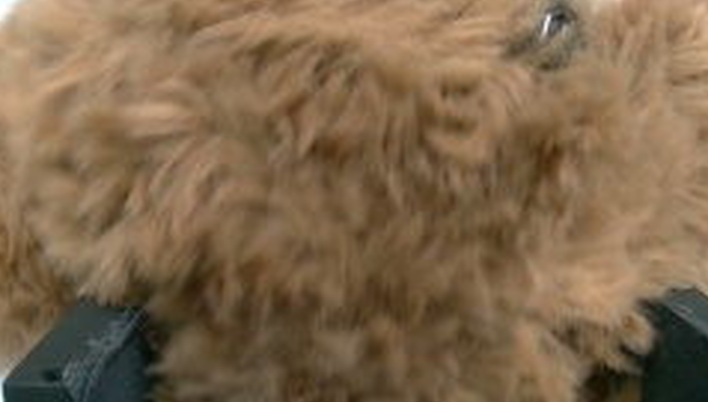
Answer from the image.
distance camera the spot at (263, 147)
(Unit: centimeters) Answer: 8.0
Depth to the spot at (519, 4), please. (Unit: centimeters) Answer: 8.6
From the spot at (334, 135), how far is the spot at (293, 114), in centimeters? Answer: 0.6
